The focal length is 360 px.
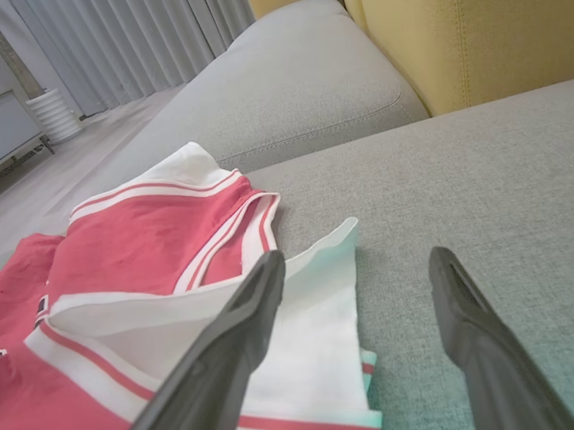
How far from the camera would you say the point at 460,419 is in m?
0.10

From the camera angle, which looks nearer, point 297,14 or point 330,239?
point 330,239

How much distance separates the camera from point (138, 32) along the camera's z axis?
11.555 ft

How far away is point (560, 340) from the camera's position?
11.0cm

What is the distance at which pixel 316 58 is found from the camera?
0.74m

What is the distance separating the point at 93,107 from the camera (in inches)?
155.97

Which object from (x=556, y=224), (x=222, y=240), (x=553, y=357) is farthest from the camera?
(x=222, y=240)

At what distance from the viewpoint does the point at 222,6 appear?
130.84 inches

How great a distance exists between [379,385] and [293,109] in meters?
0.48

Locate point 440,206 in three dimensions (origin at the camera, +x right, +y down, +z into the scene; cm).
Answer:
(8.5, -0.5, 19.0)

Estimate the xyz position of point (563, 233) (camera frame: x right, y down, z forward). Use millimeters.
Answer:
(124, 8, 143)

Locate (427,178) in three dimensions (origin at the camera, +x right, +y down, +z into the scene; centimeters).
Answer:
(8.9, -2.4, 22.0)

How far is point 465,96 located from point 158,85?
12.441ft

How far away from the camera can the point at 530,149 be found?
8.06 inches

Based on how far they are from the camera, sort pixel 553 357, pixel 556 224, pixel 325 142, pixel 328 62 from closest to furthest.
pixel 553 357, pixel 556 224, pixel 325 142, pixel 328 62

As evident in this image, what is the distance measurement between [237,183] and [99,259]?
10.8 cm

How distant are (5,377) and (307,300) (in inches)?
5.69

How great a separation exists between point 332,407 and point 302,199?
15.8cm

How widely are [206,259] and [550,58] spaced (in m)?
0.42

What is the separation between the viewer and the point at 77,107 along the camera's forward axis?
396.2 cm

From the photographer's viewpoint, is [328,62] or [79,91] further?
[79,91]

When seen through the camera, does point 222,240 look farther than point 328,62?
No

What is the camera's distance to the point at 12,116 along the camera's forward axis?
9.194ft
